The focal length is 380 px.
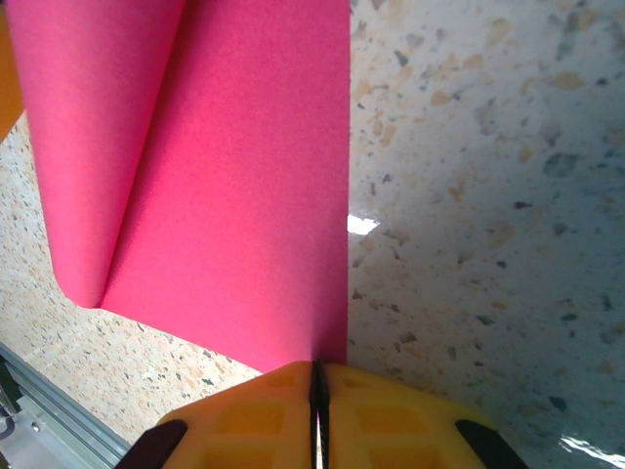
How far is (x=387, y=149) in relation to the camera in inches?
2.37

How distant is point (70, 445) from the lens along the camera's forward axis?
30.5cm

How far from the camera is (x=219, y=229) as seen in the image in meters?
0.090

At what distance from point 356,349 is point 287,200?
35mm

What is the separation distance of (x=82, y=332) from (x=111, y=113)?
0.145 metres

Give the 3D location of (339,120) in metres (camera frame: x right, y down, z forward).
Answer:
(0.004, -0.019, 0.063)

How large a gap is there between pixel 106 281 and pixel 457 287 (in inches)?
4.67

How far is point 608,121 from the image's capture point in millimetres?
44

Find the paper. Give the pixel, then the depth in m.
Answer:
(245, 176), 0.078 m

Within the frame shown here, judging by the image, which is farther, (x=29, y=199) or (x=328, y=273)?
(x=29, y=199)

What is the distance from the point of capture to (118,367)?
0.172 meters

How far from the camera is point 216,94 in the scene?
0.073m

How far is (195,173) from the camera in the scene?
8.6 cm

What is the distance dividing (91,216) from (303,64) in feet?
0.224

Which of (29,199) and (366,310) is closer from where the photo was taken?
(366,310)

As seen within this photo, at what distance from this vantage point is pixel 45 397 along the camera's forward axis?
288 millimetres

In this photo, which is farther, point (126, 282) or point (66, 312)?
point (66, 312)

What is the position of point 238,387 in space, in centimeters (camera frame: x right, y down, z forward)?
(-1.5, 3.0, 7.6)
